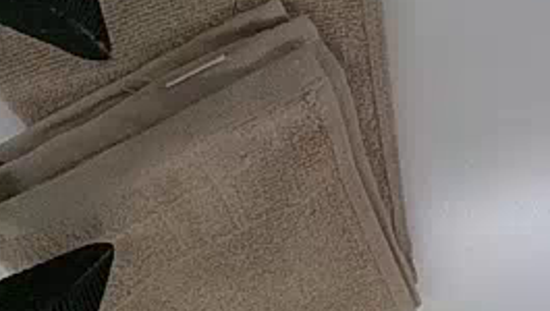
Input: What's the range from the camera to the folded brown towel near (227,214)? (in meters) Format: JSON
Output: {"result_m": 0.230}
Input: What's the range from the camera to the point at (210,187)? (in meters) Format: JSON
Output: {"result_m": 0.221}
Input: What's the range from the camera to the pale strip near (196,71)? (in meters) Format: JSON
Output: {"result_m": 0.207}
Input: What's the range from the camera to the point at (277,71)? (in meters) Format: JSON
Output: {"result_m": 0.205}
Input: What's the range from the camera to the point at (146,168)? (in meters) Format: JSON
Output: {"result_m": 0.211}
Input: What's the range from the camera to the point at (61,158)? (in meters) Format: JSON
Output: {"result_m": 0.217}
